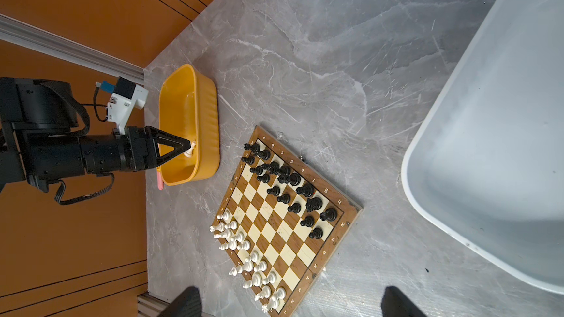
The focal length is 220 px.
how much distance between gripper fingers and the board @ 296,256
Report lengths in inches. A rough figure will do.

That's about 11 inches.

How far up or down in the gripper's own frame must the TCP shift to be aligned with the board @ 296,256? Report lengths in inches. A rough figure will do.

You'd move 7 inches down.

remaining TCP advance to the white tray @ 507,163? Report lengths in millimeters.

139 millimeters along the approach axis.

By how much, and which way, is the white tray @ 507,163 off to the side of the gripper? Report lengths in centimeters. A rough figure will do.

22 centimeters right, approximately.

